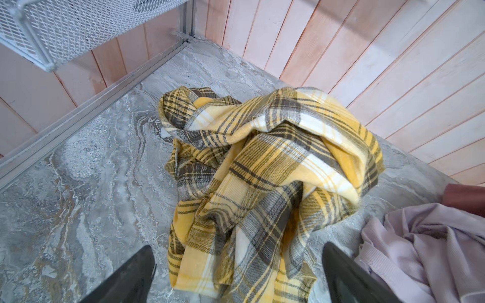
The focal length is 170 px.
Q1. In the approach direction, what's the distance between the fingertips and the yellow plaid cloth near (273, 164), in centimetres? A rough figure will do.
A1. about 8 cm

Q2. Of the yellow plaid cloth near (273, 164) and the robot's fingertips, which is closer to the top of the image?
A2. the yellow plaid cloth near (273, 164)

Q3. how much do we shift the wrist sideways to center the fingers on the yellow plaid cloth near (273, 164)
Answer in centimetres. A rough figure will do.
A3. 4 cm right

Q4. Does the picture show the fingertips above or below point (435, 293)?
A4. above

